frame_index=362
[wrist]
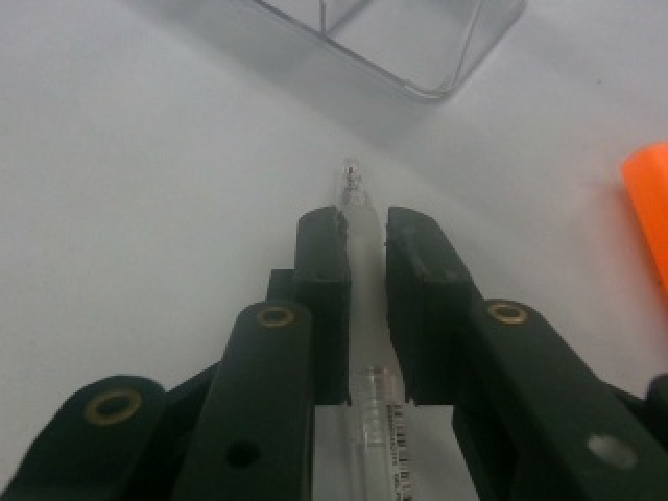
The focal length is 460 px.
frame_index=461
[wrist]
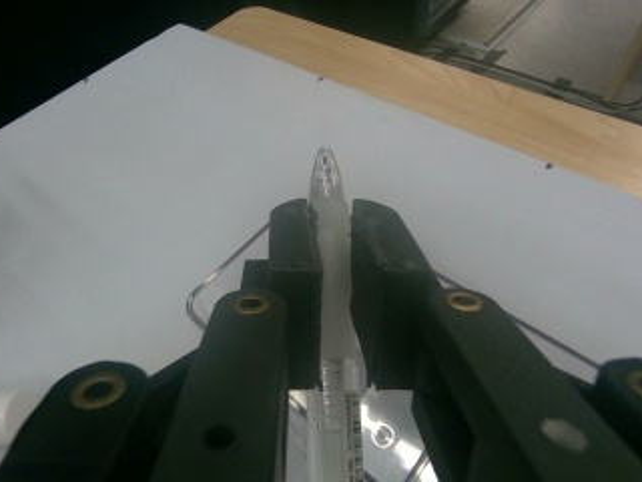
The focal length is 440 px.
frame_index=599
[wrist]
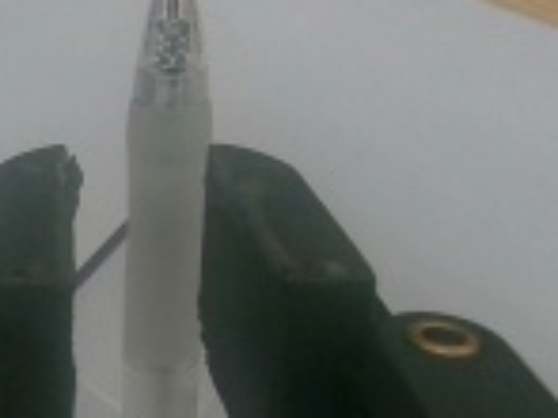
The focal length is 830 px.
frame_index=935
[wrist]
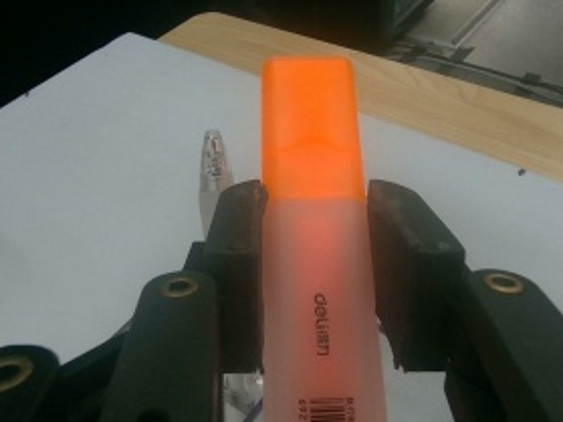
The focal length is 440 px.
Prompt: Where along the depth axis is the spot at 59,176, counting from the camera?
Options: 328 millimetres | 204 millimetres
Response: 328 millimetres

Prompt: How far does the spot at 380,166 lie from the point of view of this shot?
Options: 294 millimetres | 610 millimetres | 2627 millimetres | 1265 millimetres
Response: 294 millimetres

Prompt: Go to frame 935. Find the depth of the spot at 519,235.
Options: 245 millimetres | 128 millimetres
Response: 245 millimetres

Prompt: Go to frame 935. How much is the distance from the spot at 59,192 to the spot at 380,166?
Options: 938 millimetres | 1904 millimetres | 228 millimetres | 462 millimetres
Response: 228 millimetres

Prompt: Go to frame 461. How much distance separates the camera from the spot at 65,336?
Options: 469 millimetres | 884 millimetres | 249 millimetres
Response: 249 millimetres

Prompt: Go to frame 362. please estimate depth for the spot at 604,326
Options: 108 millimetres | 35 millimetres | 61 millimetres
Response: 108 millimetres

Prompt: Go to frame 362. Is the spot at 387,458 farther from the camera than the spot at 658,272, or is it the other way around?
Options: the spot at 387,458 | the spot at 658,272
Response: the spot at 658,272

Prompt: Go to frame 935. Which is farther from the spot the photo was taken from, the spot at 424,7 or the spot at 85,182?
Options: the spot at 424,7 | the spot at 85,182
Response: the spot at 424,7

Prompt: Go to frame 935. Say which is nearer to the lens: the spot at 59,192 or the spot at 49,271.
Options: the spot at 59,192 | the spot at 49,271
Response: the spot at 49,271

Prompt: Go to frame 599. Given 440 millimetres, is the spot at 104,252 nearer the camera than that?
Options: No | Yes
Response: Yes

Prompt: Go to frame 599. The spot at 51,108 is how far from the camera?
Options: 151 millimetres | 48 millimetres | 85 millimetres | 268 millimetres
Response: 268 millimetres

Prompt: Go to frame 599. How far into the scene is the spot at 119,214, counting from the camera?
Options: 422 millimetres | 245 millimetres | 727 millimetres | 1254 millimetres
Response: 245 millimetres

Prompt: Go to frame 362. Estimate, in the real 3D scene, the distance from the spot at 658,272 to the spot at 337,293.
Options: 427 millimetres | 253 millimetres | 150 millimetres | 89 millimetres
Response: 89 millimetres

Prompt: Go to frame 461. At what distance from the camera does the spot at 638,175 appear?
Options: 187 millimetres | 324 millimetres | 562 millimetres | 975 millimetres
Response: 324 millimetres

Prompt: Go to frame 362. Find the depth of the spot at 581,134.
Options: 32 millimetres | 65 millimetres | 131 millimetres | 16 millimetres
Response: 131 millimetres

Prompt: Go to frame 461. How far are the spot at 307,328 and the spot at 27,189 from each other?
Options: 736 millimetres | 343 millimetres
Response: 343 millimetres

